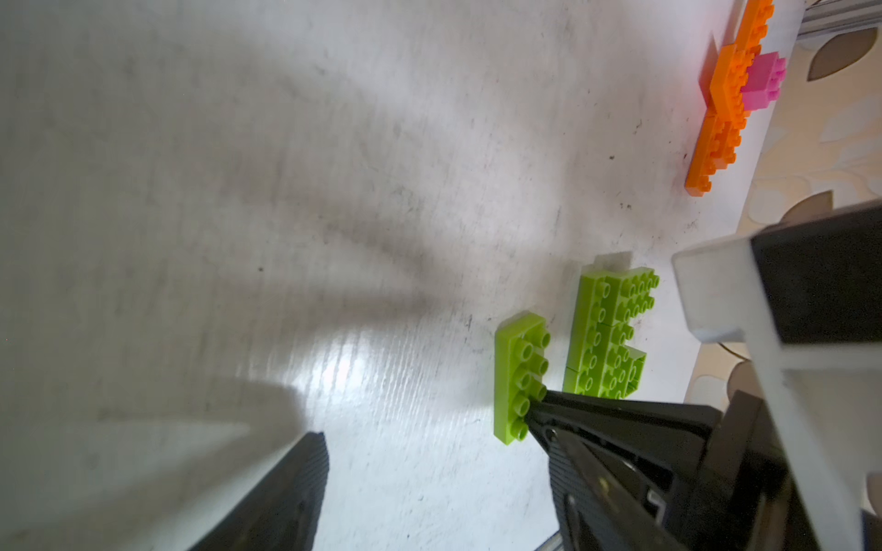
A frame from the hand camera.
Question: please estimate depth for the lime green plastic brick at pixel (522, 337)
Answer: 15.8 centimeters

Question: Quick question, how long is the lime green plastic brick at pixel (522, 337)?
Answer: 6.3 centimeters

